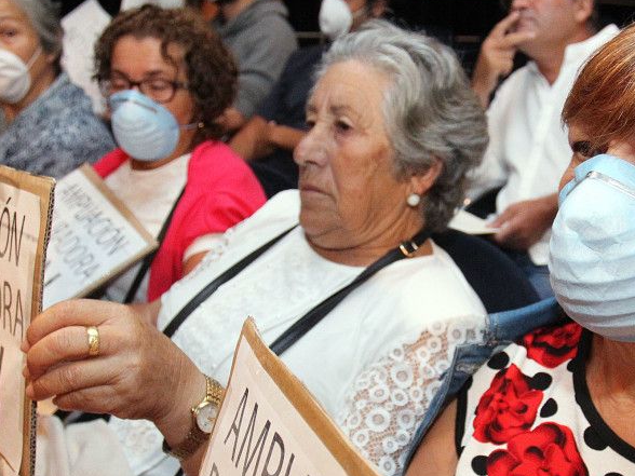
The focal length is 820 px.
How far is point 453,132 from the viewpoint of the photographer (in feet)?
6.32

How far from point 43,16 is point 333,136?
1904 mm

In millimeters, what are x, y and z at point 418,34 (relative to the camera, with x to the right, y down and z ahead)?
(255, -508, 2076)

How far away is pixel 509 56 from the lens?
352 centimetres

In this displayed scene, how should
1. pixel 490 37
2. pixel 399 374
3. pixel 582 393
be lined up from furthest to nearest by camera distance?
1. pixel 490 37
2. pixel 399 374
3. pixel 582 393

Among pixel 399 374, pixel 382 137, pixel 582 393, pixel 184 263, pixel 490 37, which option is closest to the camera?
pixel 582 393

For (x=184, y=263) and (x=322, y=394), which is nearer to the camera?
(x=322, y=394)

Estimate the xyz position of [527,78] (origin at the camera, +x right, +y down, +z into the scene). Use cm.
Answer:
(90, -68, 347)

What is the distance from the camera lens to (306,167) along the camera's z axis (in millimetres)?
1891

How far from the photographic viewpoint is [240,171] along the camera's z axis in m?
2.56

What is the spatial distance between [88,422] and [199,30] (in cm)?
137

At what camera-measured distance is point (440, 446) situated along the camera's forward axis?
1347mm

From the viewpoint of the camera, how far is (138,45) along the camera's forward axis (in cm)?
266

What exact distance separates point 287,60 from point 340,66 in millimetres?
2703

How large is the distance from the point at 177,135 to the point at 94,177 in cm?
36

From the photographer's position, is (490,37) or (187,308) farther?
(490,37)

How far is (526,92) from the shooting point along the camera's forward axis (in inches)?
135

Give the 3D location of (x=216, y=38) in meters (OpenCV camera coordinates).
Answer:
(-0.31, -0.64, 2.76)

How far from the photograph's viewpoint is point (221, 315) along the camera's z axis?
6.22 ft

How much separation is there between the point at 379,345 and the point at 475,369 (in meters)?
0.31

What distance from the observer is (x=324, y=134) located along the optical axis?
1.92 metres

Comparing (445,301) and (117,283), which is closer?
(445,301)

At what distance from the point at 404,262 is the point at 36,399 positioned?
82 cm
